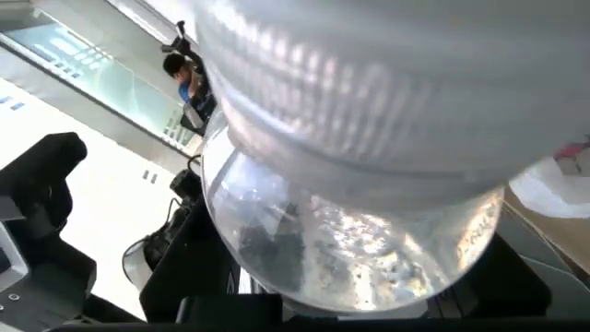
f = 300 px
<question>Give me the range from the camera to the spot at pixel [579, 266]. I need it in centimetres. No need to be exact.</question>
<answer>That's 39 centimetres.</answer>
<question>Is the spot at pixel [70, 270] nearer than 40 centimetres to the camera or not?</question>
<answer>yes</answer>
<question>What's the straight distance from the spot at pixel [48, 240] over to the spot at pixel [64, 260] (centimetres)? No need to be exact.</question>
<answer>Close to 3 centimetres.</answer>
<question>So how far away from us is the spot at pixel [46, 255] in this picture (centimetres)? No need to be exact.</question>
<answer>About 28 centimetres from the camera.</answer>
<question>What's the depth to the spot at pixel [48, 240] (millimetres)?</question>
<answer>The spot at pixel [48, 240] sits about 280 millimetres away.</answer>
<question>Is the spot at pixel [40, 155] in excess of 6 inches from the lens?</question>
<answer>yes</answer>
